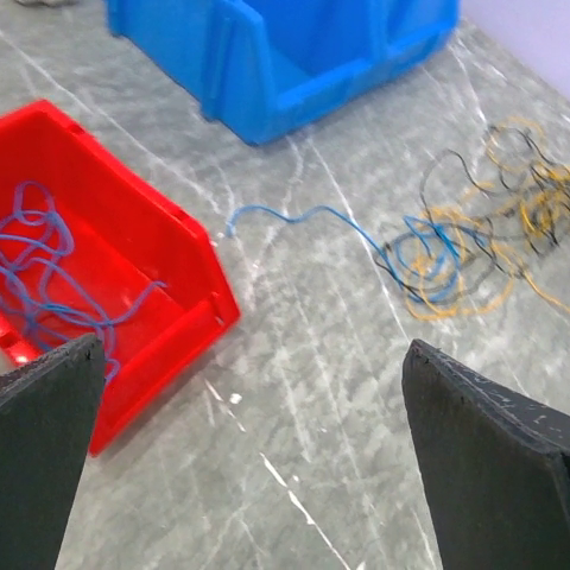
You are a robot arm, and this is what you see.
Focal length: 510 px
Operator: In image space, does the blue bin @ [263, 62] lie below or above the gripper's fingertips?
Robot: Above.
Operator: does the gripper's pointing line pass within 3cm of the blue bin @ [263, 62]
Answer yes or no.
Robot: No.
